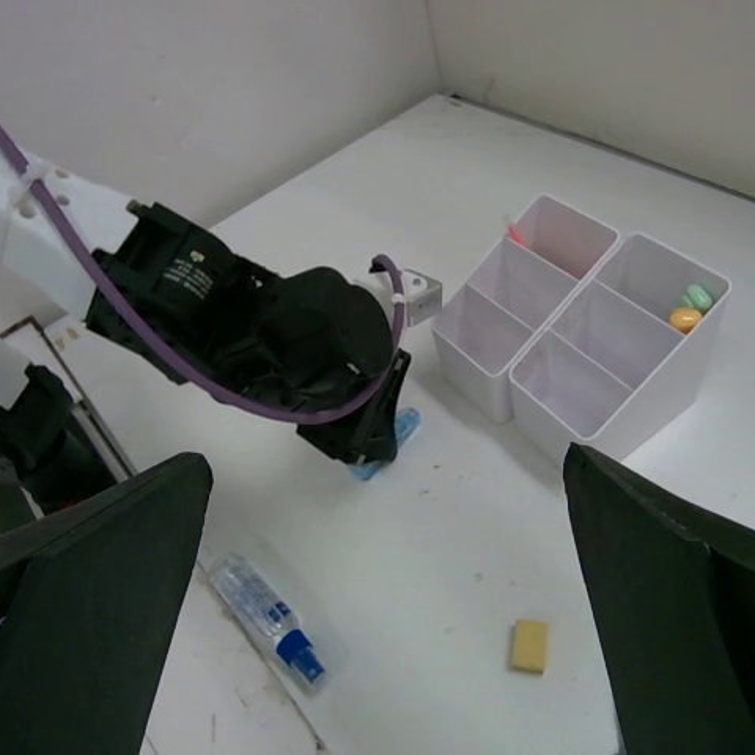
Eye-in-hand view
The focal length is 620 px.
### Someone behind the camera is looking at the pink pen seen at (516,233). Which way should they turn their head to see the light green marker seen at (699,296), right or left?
right

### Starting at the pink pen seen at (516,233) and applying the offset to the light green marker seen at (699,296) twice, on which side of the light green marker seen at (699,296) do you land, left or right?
right

